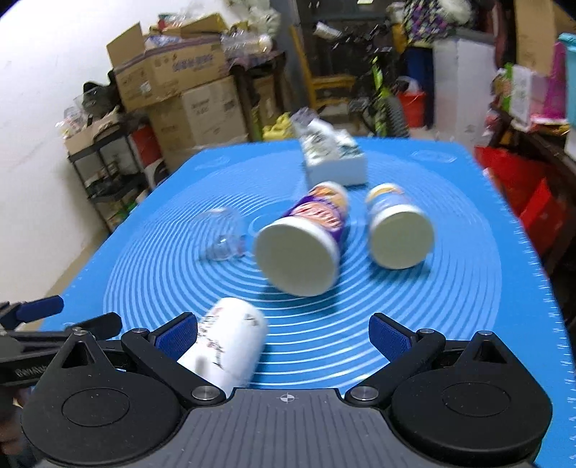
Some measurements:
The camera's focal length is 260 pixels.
- Not the pixel distance, the real one: how far is the spot at (306, 245) from the spot at (397, 226)? Tell me briefly.
- Best guess: 0.087 m.
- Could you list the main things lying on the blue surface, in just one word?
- Cups
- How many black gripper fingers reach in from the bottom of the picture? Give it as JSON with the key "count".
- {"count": 2}
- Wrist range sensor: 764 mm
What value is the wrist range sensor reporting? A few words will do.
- It reports 764 mm
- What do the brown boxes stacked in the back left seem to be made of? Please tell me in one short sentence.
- They seem to be made of cardboard.
- The spot at (306, 245) is how far from the camera? Tell me briefly.
- The depth is 0.215 m.
